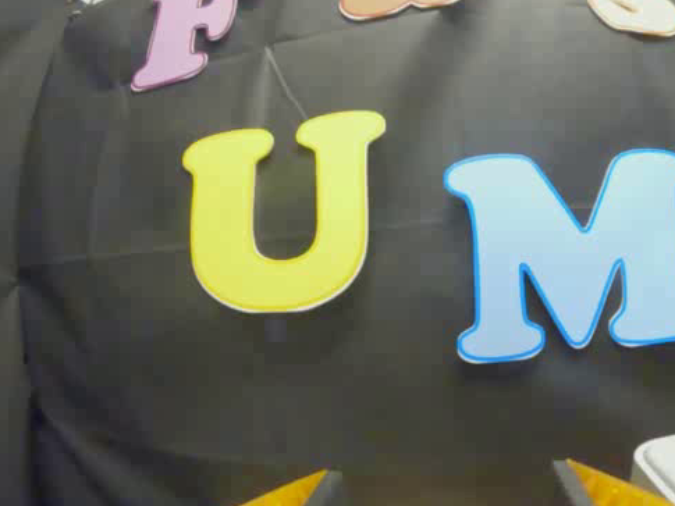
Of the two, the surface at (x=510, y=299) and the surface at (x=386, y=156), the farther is the surface at (x=386, y=156).
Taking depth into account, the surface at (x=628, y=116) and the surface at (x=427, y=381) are 478 millimeters apart.
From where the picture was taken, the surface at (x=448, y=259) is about 527 millimeters away.
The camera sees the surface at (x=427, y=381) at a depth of 521 millimeters.
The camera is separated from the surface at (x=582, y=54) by 494 millimeters.
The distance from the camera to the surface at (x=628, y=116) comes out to 468 millimeters.
